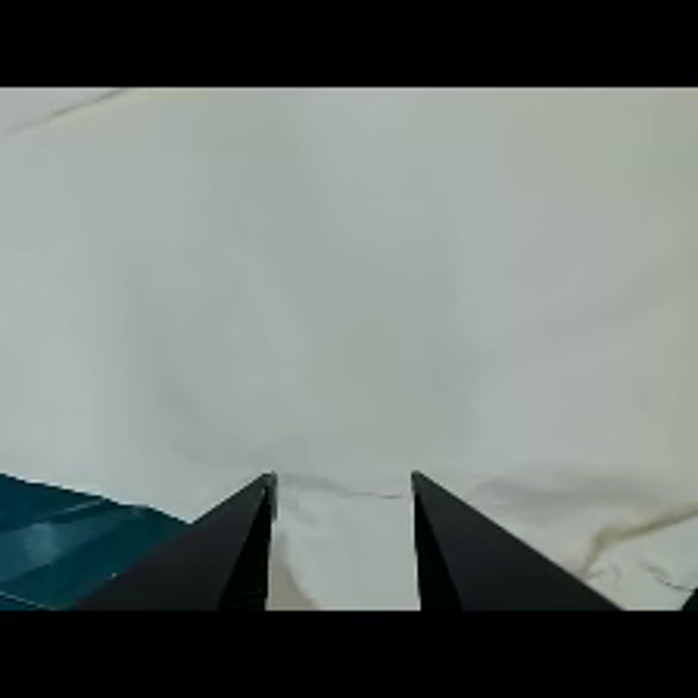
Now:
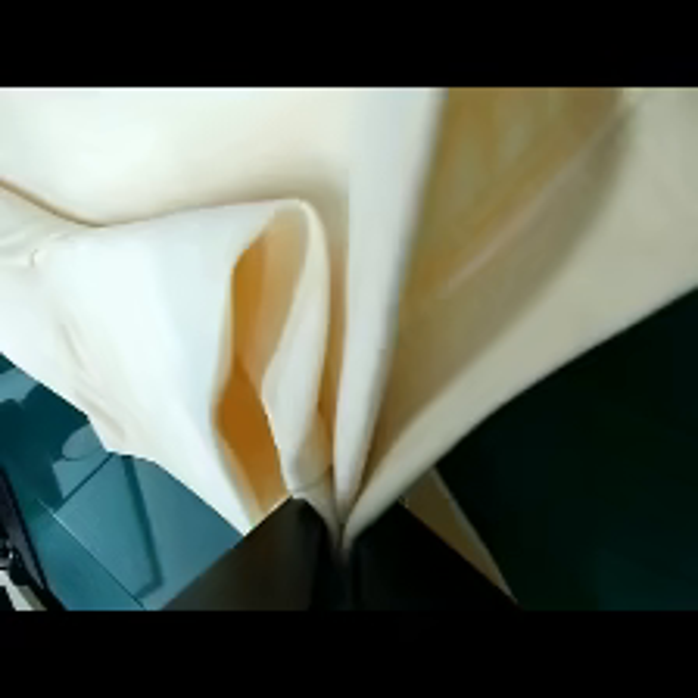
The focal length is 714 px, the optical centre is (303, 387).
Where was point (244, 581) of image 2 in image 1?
on the gripper
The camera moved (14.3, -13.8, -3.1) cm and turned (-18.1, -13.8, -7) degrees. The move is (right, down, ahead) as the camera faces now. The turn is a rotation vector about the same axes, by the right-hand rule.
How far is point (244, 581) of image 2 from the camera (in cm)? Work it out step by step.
Match in image 1: it moves with the camera, so can't triangulate
Depth: about 11.2 cm
